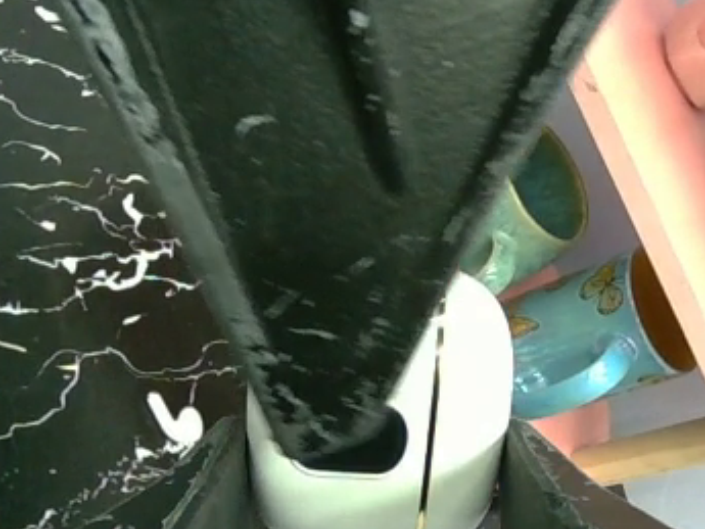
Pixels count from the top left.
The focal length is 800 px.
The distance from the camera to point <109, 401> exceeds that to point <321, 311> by 0.290 m.
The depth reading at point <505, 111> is 0.074 m.
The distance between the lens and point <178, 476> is 0.112 m.
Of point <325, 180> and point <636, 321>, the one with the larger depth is point <636, 321>.
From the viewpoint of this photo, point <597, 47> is 0.418 m away.
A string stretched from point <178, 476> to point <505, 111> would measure 0.070 m.
